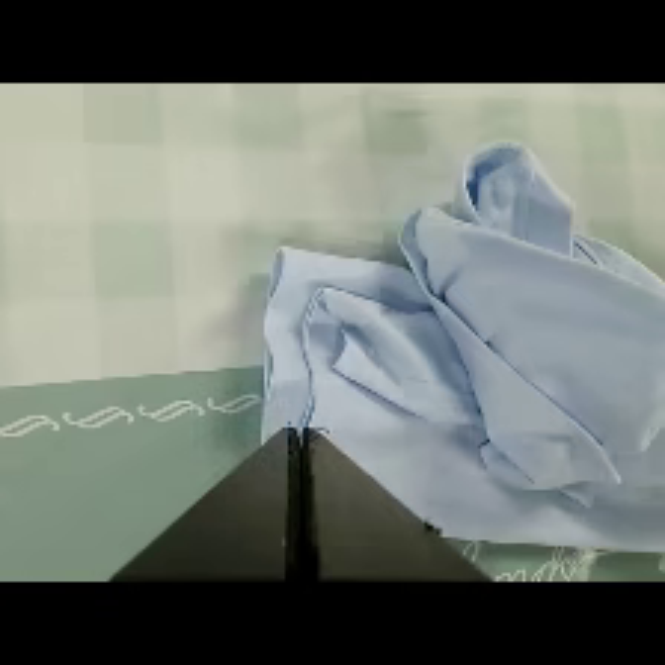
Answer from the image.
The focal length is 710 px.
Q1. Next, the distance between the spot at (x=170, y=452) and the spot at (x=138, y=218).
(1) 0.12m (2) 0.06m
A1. 1

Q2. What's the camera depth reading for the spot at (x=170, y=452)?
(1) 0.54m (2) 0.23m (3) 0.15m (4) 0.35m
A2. 4

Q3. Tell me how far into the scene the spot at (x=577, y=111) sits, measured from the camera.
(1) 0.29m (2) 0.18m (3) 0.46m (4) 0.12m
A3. 3

